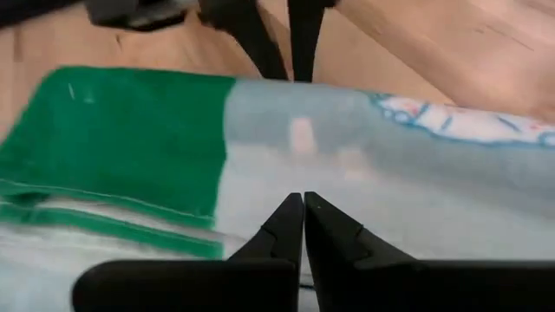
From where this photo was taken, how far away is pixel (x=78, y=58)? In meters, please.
0.251 m

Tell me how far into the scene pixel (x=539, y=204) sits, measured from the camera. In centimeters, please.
14.9 cm

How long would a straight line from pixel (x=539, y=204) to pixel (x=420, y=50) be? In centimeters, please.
13.3 cm

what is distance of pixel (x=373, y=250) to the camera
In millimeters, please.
62 mm

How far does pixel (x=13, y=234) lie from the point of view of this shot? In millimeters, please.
165 mm

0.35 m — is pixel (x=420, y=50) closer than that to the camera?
Yes

